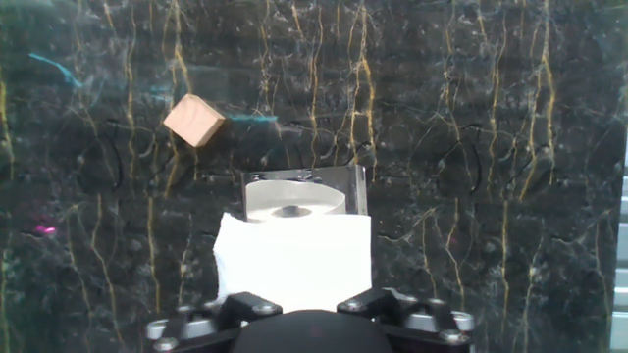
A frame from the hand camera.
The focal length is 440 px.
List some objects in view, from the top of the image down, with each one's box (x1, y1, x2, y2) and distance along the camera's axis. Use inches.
wooden block: [164, 94, 225, 147]; 12.8 in
metal toilet paper holder: [242, 166, 368, 215]; 14.1 in
white toilet paper roll: [246, 180, 346, 222]; 14.2 in

